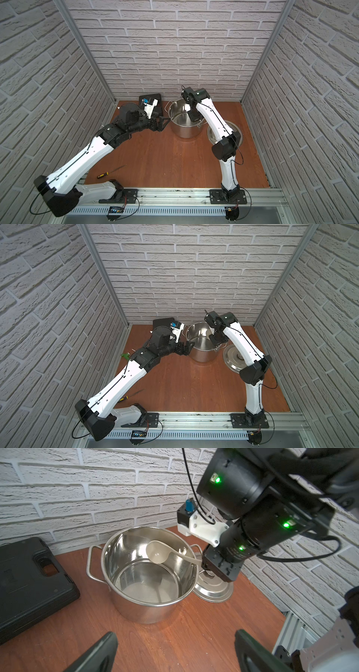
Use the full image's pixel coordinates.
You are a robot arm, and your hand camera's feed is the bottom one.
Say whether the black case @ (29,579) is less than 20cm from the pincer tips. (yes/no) No.
